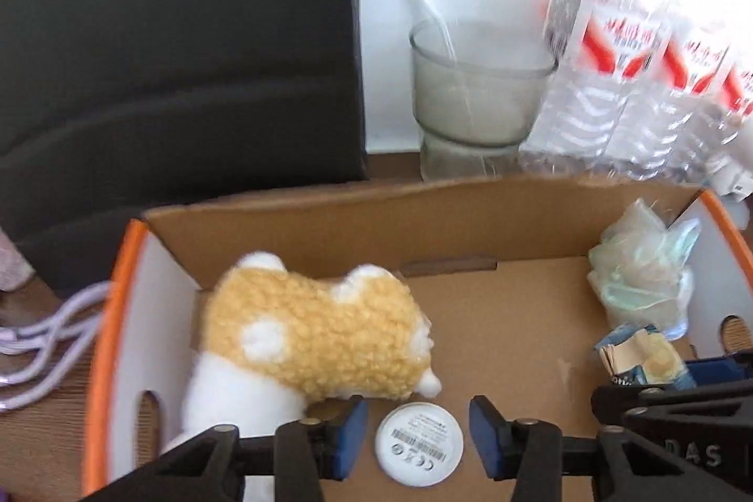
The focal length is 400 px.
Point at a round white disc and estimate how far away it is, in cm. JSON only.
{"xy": [419, 445], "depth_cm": 17.2}
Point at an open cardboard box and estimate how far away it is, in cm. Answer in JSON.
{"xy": [326, 203], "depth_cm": 17.0}
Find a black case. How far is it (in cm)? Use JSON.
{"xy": [178, 71], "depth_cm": 11.1}
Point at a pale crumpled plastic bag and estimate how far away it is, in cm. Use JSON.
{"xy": [642, 271], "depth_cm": 18.0}
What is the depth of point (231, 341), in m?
0.146
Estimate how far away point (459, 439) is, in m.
0.176
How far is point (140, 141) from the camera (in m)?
0.135
